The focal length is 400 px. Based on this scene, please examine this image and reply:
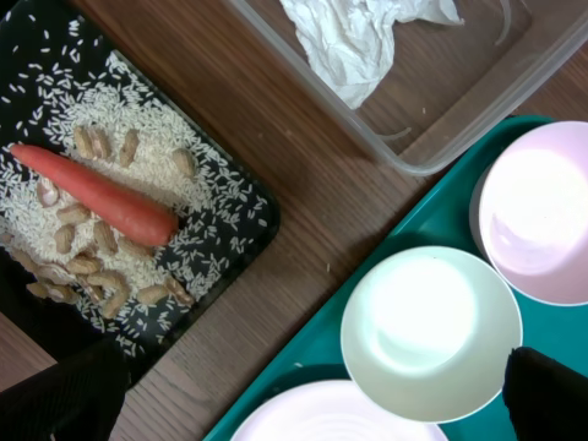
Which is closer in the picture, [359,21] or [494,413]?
[359,21]

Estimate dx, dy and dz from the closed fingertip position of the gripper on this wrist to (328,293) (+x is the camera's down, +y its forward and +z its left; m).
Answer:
(0.022, 0.212, -0.023)

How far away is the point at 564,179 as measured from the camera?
0.276 metres

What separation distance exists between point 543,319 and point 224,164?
0.890 feet

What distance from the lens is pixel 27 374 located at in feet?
1.071

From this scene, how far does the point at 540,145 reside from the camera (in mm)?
263

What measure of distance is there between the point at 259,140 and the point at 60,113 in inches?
5.84

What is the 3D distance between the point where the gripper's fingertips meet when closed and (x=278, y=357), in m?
0.220

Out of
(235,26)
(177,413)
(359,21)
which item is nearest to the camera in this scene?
(359,21)

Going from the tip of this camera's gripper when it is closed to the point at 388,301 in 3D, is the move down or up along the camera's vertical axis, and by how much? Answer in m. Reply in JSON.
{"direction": "down", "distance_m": 0.026}

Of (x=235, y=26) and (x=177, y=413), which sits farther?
(x=177, y=413)

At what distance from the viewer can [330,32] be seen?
0.911 ft

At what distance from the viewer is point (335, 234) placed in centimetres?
30.3

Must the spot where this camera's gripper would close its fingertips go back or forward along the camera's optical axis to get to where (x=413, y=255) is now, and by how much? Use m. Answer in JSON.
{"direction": "forward", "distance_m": 0.169}

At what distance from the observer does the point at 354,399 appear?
300 millimetres

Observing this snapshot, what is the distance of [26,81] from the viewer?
1.001 ft

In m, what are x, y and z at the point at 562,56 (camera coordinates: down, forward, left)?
(-0.084, 0.195, -0.138)

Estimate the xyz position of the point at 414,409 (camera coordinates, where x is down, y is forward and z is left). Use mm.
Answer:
(129, 265, -82)

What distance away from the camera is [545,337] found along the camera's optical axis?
29.6 centimetres

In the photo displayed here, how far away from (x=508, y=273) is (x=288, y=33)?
236 mm

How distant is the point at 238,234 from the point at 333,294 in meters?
0.085

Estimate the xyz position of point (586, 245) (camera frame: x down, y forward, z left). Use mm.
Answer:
(18, 273, -211)

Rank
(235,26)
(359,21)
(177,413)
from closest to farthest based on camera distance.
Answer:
(359,21) → (235,26) → (177,413)

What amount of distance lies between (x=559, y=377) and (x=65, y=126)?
33.4 cm

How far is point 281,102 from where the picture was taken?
29.9cm

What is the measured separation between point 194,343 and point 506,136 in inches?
11.18
